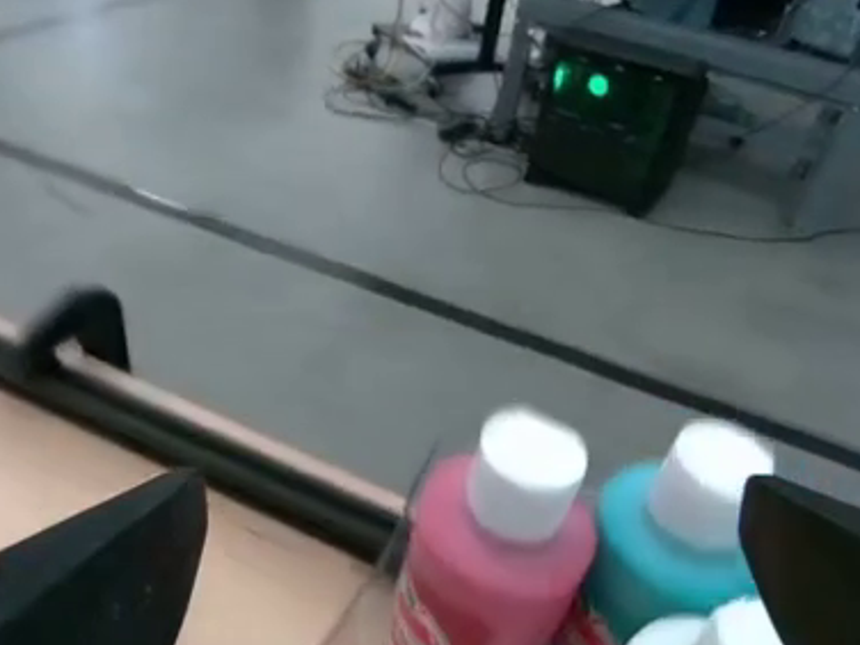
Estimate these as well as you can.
[request] If the picture were rotated 90 degrees to the right, would the blue bottle at (x=669, y=568) sit above or below the pink-red bottle at (x=502, y=552)?
[reply] below
[request] Could the gripper sweep through the whole right half of the photo and hit the blue bottle at (x=669, y=568)?
[reply] yes
